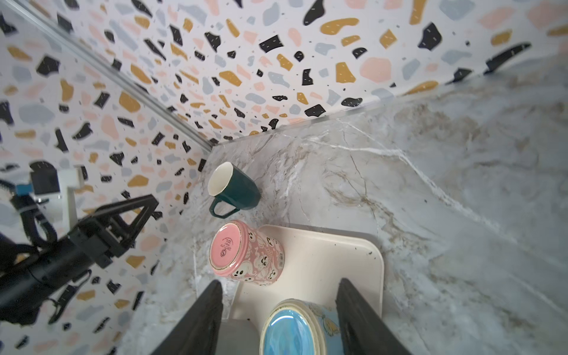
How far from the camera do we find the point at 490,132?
0.947ft

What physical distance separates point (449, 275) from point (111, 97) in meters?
0.929

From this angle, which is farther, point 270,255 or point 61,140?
point 61,140

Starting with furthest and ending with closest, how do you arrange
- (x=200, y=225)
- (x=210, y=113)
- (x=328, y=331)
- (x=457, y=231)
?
(x=210, y=113) → (x=200, y=225) → (x=457, y=231) → (x=328, y=331)

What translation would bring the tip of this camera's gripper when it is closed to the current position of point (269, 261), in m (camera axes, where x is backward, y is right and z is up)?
(-0.257, -0.016, -0.091)

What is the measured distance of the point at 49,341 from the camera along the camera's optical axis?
0.536 meters

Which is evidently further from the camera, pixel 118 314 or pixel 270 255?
pixel 118 314

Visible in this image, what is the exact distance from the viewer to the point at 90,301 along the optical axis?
59.9 cm

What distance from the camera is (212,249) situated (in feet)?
1.124

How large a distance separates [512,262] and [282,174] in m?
0.390

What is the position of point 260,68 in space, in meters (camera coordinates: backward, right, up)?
(-0.487, -0.046, 0.244)

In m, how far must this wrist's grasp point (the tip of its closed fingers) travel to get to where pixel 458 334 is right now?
0.259

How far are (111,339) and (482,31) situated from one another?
1134 mm

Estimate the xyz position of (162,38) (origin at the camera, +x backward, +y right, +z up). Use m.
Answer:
(-0.495, -0.289, 0.318)

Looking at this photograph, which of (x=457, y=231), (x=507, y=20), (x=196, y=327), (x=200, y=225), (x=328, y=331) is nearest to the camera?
(x=196, y=327)

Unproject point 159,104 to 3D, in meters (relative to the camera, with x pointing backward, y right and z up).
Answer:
(-0.736, -0.441, 0.246)

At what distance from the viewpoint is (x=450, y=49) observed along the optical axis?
0.337 meters

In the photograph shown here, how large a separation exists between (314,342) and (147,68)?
0.740 meters

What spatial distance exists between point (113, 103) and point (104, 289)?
55.2 centimetres

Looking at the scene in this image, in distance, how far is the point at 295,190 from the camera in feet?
1.498

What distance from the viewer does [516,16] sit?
281 mm

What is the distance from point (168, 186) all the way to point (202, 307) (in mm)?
805

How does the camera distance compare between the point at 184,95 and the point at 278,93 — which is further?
the point at 184,95

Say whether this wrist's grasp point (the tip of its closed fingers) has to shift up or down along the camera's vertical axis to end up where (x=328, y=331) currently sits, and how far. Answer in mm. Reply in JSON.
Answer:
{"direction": "down", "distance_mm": 99}

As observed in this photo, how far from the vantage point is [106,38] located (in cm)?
54.5

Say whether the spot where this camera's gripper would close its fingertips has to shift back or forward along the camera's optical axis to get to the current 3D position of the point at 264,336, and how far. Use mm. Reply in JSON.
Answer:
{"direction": "forward", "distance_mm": 132}

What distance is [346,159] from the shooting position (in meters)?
0.414
